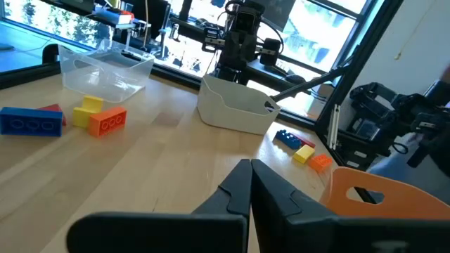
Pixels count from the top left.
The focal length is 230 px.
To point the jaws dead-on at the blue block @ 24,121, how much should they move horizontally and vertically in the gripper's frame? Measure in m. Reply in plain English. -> The alignment correction needed for the blue block @ 24,121 in gripper coordinates is 0.294 m to the left and 0.043 m down.
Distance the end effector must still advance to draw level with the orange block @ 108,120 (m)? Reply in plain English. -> It's 0.266 m.
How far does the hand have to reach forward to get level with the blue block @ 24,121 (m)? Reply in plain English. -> Approximately 0.200 m.
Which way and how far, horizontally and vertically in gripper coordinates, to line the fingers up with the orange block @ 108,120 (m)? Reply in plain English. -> In gripper coordinates, pointing the fingers straight at the orange block @ 108,120 calls for a shift of 0.211 m to the left and 0.062 m down.
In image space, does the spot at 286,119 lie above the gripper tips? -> Yes.
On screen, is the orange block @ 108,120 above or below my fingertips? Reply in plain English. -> In the photo, the orange block @ 108,120 is above the fingertips.
